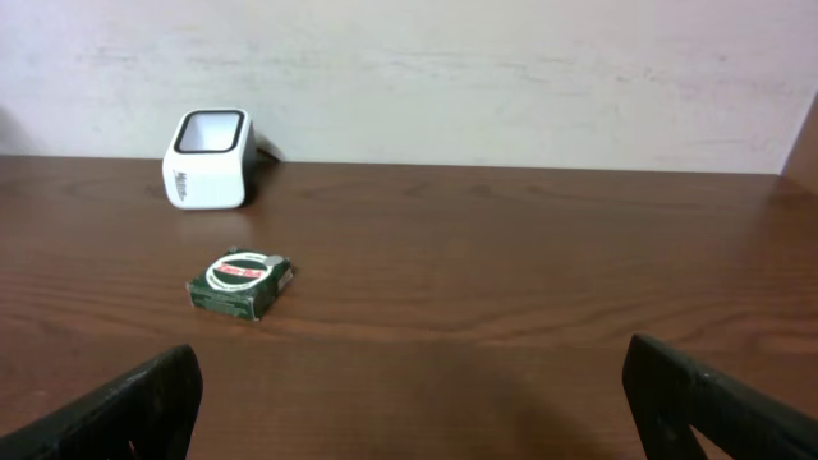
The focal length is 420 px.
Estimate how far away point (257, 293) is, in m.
0.328
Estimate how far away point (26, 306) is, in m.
0.344
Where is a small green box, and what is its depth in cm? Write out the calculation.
Location: (239, 285)
Edges: (199, 274), (281, 291)
Size in pixels = sqrt((281 - 199)^2 + (291 - 274)^2) = 84 px
Physical size: about 6.7 cm
Distance = focal length * physical size / size in pixels = 420 * 6.7 / 84 = 33.5 cm
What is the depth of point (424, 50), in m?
0.533
